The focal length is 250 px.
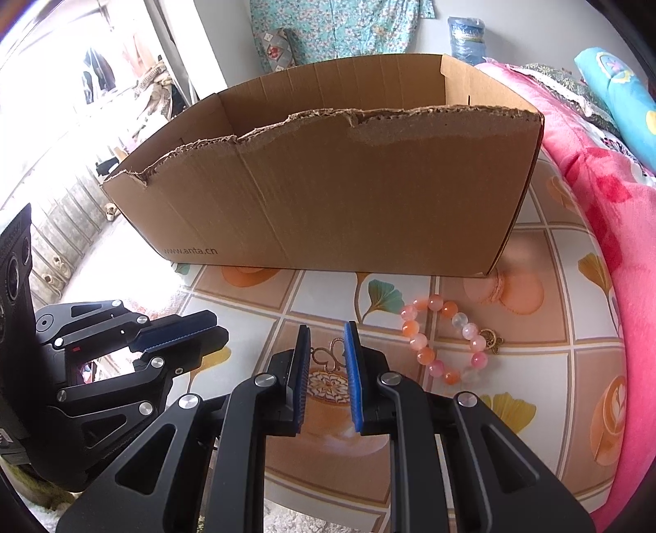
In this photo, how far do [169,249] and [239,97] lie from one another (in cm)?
23.0

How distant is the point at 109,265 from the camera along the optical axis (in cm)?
27.1

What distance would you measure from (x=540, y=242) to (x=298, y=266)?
19.3 centimetres

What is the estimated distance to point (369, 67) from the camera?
217 millimetres

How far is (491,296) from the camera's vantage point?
13.9 cm

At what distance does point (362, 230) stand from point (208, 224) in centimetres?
10.7

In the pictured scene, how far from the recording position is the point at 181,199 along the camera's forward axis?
0.144 m

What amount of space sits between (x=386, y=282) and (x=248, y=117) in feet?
0.984

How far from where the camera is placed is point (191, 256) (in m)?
0.210

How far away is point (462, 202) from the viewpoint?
0.106 meters

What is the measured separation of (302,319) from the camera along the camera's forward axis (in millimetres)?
165

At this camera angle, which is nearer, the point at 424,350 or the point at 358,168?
the point at 358,168

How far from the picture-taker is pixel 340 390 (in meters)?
0.131

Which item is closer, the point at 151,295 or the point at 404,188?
the point at 404,188

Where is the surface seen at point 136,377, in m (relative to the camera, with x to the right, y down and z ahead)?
(-0.092, 0.052, 0.089)

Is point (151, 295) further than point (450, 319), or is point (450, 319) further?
point (151, 295)

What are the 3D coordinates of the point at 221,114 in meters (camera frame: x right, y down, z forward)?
(-0.148, -0.224, 0.287)
